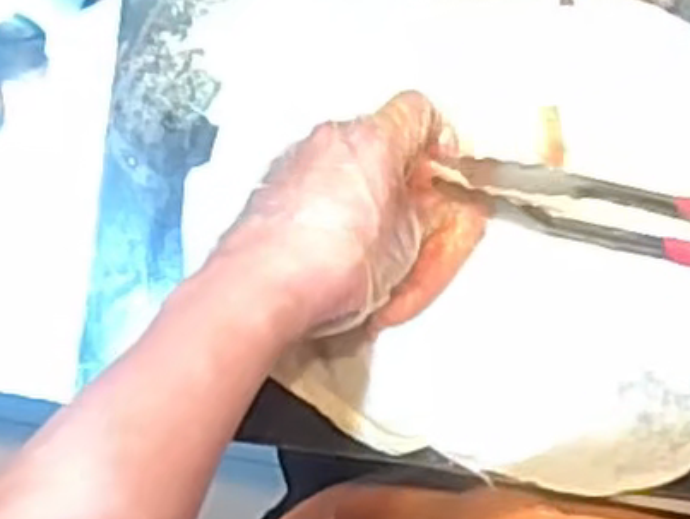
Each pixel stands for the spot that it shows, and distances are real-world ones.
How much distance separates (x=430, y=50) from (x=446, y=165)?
0.08m

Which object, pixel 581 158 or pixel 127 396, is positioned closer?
pixel 127 396

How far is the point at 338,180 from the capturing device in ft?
1.69

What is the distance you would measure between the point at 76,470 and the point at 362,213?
164 mm

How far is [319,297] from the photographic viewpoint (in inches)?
19.65

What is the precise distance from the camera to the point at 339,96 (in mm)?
625

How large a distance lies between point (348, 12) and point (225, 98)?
8.2 cm

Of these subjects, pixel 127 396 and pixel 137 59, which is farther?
pixel 137 59

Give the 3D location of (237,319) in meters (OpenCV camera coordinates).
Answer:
(-0.043, 0.023, 0.470)

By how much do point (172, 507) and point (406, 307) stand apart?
20.4cm

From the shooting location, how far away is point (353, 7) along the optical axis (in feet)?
2.04

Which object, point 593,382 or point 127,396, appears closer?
point 127,396

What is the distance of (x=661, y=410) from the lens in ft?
2.02

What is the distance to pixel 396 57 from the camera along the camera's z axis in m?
0.62

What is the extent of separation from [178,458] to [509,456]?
0.23 metres

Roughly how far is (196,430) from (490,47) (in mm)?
270

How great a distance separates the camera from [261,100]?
2.070ft

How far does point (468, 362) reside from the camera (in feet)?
2.09

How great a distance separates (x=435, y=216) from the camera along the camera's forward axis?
585 millimetres

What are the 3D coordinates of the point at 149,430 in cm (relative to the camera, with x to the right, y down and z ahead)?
(-7.2, 6.2, 43.8)

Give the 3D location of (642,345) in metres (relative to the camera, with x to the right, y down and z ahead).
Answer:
(0.161, 0.046, 0.627)
